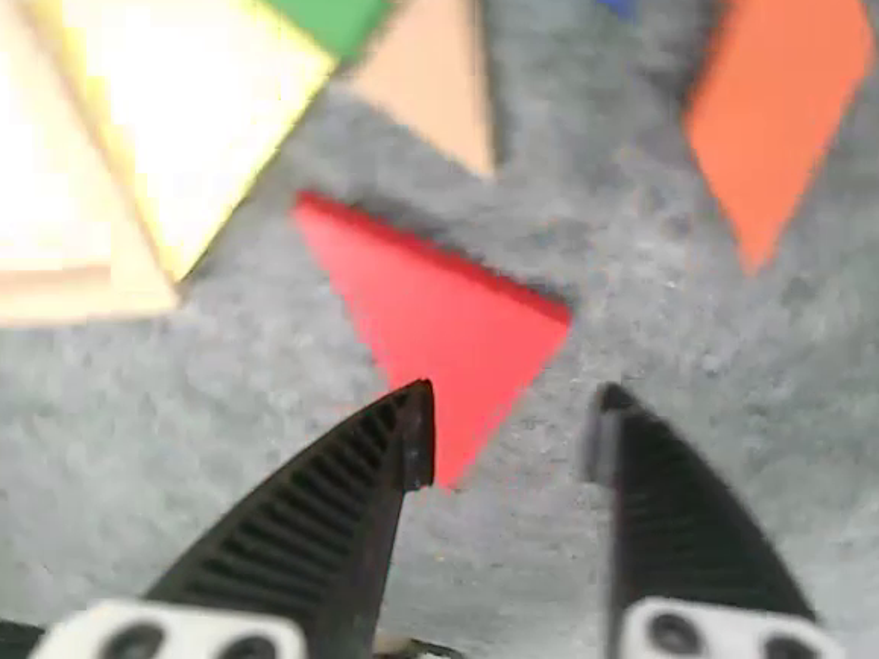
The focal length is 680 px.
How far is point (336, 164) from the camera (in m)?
0.150
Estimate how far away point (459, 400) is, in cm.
18.2
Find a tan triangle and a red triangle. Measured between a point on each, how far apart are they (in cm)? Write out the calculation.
Tan triangle: pixel (436, 73), depth ≈ 12.9 cm
Red triangle: pixel (436, 319), depth ≈ 16.5 cm
Offset across the image ≈ 4.8 cm
Depth offset = 16.5 - 12.9 = 3.6 cm
Total distance = sqrt(offset across the image^2 + depth offset^2) = sqrt(4.8^2 + 3.6^2) = 6.0 cm
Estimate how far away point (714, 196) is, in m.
0.149
